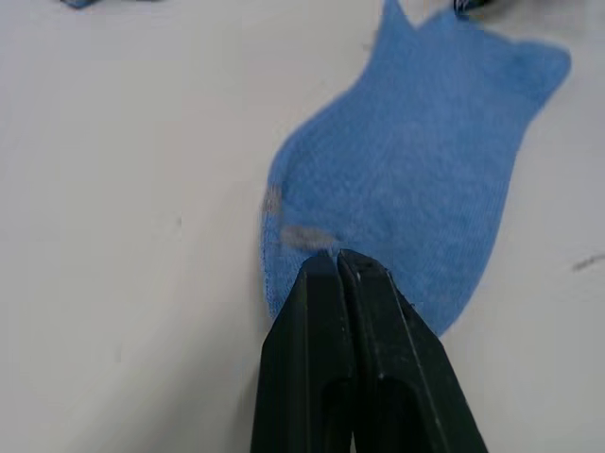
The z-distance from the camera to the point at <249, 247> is 111 millimeters.
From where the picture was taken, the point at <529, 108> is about 157 millimeters away.
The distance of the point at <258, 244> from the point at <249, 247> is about 3 millimeters.
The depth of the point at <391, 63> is 166 millimeters.
